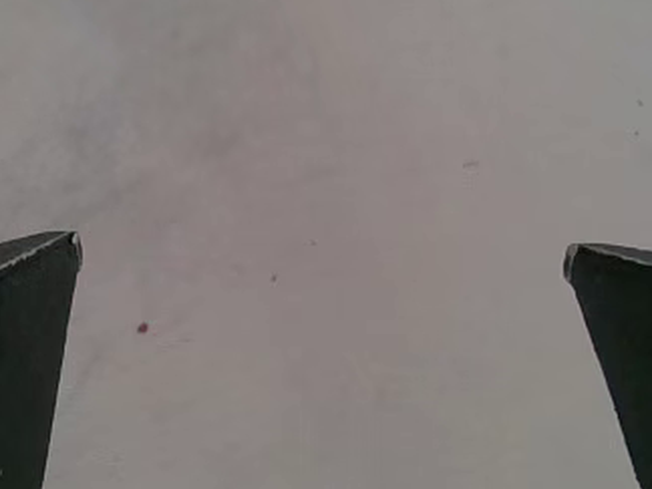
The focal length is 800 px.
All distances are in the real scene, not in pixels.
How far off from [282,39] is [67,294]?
0.602 ft

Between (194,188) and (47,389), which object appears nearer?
(47,389)

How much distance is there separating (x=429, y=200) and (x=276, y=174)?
0.158 feet

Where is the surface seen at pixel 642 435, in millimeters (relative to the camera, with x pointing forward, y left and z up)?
(91, -34, -21)

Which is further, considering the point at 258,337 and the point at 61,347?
the point at 258,337

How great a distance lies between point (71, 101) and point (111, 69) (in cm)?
1.8

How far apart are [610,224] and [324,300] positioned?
3.87 inches

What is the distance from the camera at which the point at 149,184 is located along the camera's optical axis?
232mm

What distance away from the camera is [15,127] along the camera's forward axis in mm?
231

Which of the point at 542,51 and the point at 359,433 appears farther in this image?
the point at 542,51

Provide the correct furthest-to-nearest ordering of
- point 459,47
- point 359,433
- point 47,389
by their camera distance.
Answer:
point 459,47 → point 359,433 → point 47,389

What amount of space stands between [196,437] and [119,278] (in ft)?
0.159

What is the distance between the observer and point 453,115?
10.51 inches

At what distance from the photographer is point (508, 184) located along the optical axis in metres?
0.259

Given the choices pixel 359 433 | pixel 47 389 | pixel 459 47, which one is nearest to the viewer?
pixel 47 389

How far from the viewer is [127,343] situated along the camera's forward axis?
0.211 m

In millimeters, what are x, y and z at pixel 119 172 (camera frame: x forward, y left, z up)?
(232, 62, 22)

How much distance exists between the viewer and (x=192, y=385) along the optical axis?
0.687 ft

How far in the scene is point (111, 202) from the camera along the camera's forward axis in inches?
8.95

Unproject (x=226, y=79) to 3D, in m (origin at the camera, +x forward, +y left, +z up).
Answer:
(0.255, 0.033, 0.054)

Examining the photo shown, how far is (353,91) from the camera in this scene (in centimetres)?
26.3

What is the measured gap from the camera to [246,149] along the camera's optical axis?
245 mm

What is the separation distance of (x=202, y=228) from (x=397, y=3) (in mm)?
116
